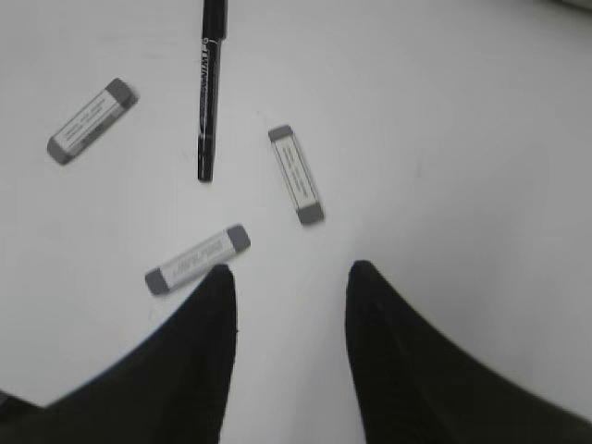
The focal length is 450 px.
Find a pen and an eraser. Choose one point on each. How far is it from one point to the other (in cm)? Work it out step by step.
Pen: at (206, 147), depth ≈ 27.8 cm
Eraser: at (116, 99), depth ≈ 28.0 cm
Gap in the image plane ≈ 6.3 cm
Depth gap = 28.0 - 27.8 = 0.2 cm
Total distance = sqrt(gap in the image plane^2 + depth gap^2) = sqrt(6.3^2 + 0.2^2) = 6.3 cm
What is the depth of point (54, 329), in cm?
26.9
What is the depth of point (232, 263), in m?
0.273
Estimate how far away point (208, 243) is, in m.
0.265
